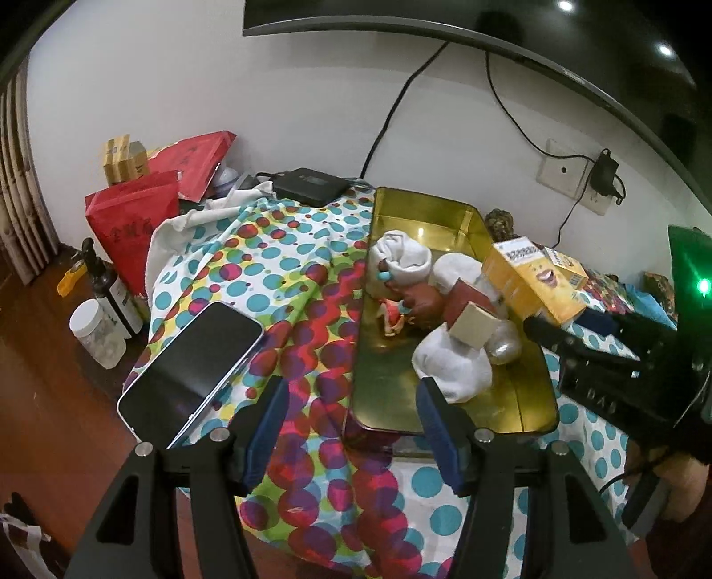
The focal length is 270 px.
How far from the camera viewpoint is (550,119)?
0.898 feet

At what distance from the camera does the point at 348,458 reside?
169 millimetres

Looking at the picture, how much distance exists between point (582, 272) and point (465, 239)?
8.71 inches

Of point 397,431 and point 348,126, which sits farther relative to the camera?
point 348,126

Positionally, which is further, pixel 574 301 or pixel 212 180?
pixel 212 180

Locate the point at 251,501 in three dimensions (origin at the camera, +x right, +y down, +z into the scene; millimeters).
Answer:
(-66, 128, 138)

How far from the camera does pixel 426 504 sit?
14.9cm

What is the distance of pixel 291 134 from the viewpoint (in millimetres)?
434

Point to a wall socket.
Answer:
(574, 173)

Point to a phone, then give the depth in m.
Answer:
(192, 370), 0.193 m

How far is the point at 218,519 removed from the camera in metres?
0.041

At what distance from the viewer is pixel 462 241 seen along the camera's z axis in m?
0.378

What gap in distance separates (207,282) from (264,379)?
0.145m

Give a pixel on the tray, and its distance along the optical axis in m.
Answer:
(445, 214), 0.376 m

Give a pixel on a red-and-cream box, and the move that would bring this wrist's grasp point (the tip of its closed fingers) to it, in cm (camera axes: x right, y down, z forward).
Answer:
(472,316), offset (7.9, -2.9, 3.6)

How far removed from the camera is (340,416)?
7.48 inches

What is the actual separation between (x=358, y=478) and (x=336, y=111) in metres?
0.509

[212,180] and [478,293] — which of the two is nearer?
[478,293]

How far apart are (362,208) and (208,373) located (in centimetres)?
33.5

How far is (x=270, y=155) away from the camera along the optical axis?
473mm

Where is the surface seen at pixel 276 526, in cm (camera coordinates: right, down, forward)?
(-4.9, 14.3, 13.1)
